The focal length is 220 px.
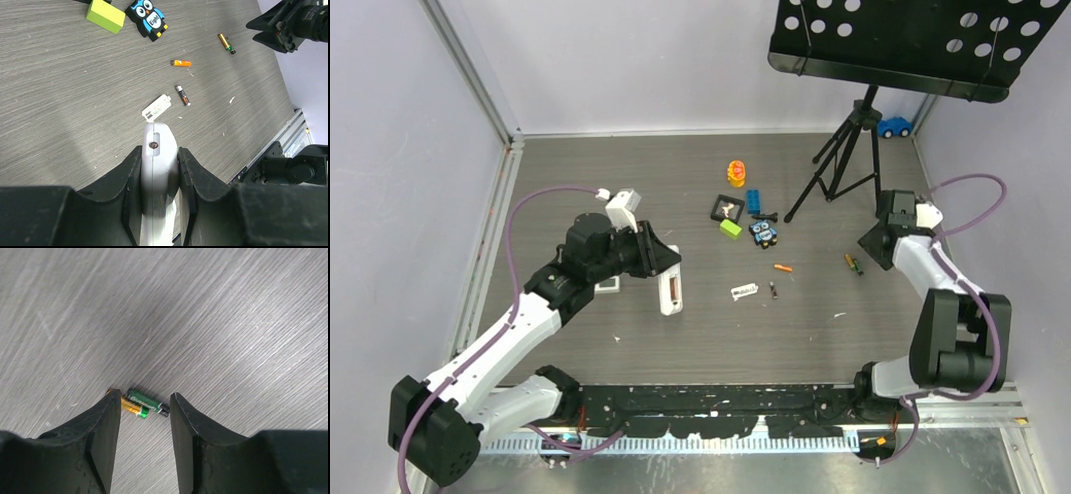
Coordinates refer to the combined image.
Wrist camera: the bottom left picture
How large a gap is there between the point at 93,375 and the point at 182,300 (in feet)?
0.35

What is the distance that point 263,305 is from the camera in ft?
0.57

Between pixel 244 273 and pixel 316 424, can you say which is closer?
pixel 244 273

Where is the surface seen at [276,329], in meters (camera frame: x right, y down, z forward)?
(0.088, -0.033, 0.178)

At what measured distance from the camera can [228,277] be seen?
17.3 cm

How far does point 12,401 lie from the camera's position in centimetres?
22.5

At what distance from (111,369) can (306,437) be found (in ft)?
0.60

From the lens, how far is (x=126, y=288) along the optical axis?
18.4 centimetres

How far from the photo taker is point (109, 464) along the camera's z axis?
0.10m

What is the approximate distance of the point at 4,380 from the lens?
220mm

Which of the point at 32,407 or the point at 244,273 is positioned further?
the point at 32,407

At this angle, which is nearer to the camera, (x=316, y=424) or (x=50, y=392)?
(x=316, y=424)

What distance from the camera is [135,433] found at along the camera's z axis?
8.50 inches

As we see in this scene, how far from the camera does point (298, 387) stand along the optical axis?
0.19 meters

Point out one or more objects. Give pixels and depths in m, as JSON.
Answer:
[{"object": "green-and-gold battery", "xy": [145, 403], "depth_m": 0.202}]

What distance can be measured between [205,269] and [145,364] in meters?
0.09

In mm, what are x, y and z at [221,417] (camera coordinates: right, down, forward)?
(51, 42, 202)

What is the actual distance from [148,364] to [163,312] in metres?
0.05
